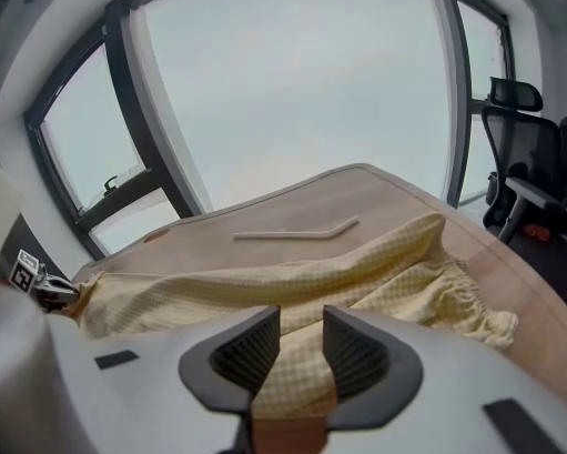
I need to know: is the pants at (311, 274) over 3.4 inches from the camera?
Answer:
Yep
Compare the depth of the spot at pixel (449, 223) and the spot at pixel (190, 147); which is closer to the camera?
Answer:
That's the spot at pixel (449, 223).
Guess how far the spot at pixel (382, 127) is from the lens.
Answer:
It's 27.1 inches away.
